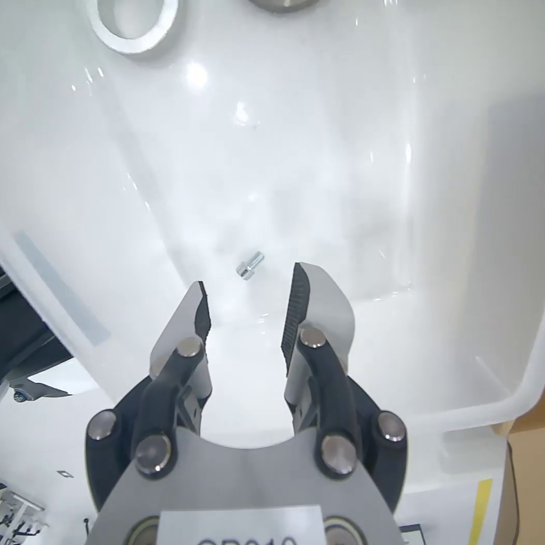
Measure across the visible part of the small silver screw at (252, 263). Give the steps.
Physical size ≈ 2.6 cm
Edges: (240, 276), (262, 253)
Apparent size = √((262 − 240)² + (276 − 253)²) = 32 px
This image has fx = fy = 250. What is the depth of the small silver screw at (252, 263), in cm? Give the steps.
Depth = focal length × physical size ÷ apparent size = 250 × 2.6 ÷ 32 = 20.3 cm
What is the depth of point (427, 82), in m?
0.130
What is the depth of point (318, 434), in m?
0.060
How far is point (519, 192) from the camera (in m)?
0.106
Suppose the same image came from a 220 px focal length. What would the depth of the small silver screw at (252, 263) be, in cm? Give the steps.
Depth = focal length × physical size ÷ apparent size = 220 × 2.6 ÷ 32 = 17.9 cm
